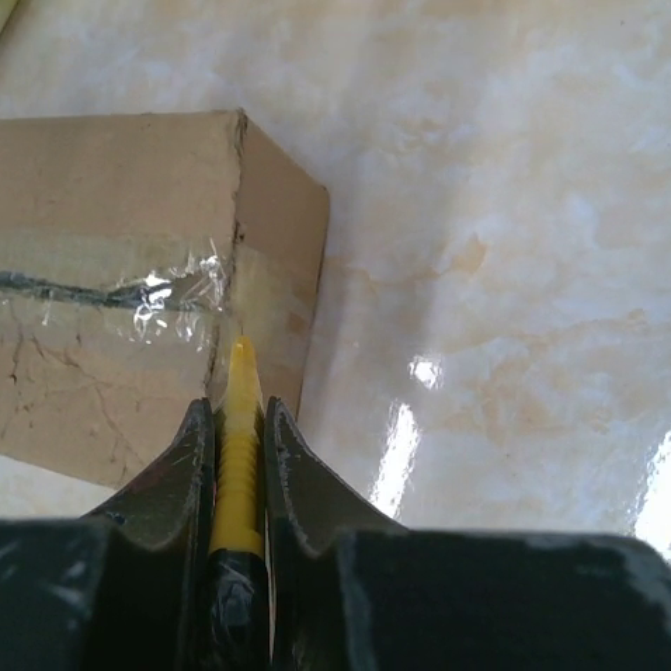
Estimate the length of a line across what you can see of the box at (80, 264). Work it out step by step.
Physical size ≈ 16.4 cm
Edge pixels: (54, 469), (99, 116)
Size in pixels = √((99 − 54)² + (469 − 116)²) = 356 px
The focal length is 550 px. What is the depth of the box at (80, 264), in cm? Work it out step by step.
Depth = focal length × physical size / size in pixels = 550 × 16.4 / 356 = 25.3 cm
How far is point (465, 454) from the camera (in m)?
0.273
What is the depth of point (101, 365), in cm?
24.7
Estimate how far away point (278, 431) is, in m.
0.118
